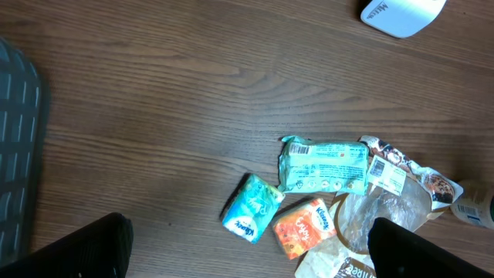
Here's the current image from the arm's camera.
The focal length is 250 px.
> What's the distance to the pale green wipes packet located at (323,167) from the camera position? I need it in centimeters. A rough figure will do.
33 cm
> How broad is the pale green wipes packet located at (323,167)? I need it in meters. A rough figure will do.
0.06 m
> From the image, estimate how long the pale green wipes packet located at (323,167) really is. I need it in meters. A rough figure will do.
0.12 m
